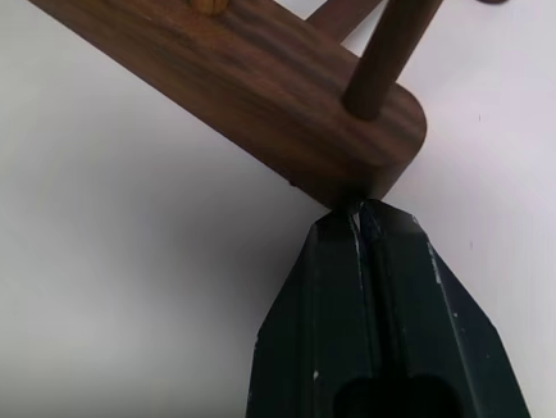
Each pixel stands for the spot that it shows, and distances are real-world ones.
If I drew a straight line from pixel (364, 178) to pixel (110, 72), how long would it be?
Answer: 6.1 cm
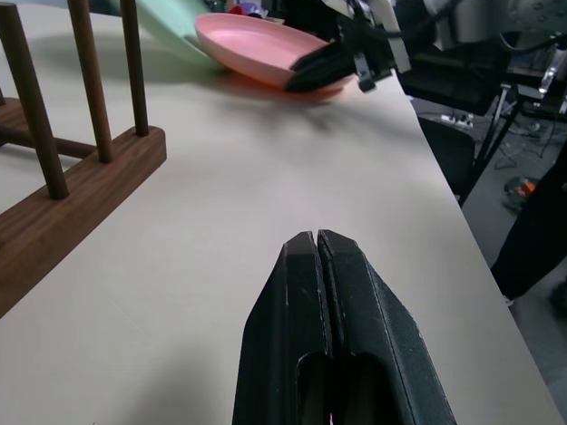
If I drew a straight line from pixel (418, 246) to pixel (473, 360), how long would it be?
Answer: 7.1 cm
